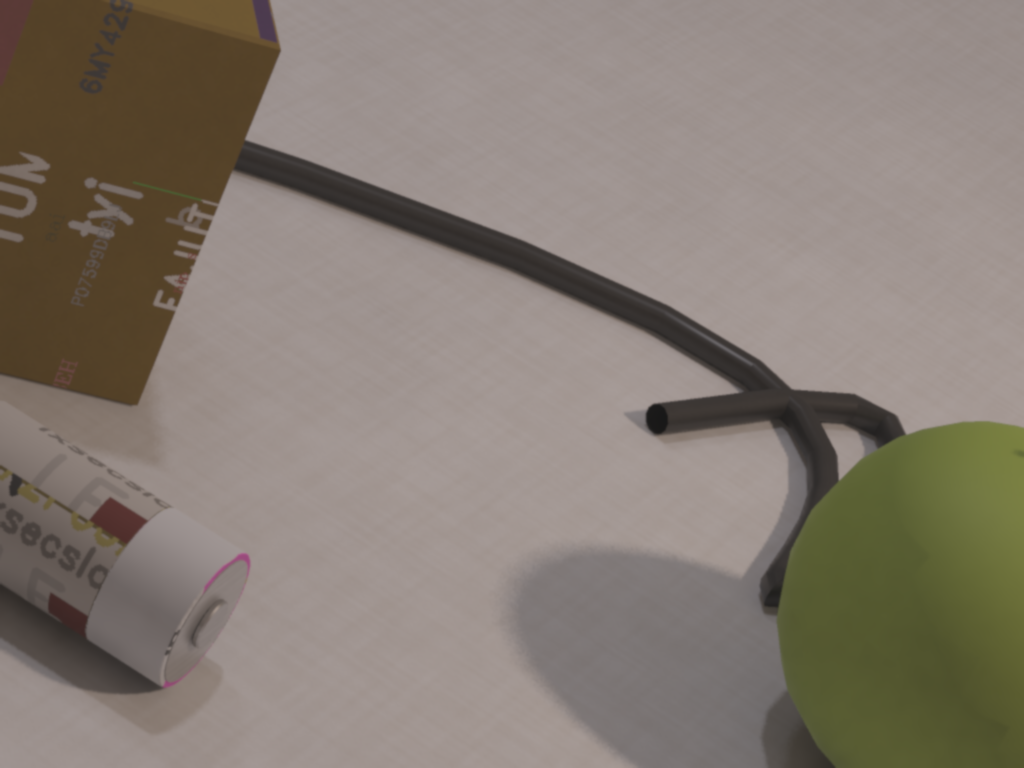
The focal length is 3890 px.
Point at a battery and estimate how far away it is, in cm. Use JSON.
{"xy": [110, 554], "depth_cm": 63.0}
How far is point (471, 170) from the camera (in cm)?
84.8
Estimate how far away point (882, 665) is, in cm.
66.3
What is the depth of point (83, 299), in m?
0.698
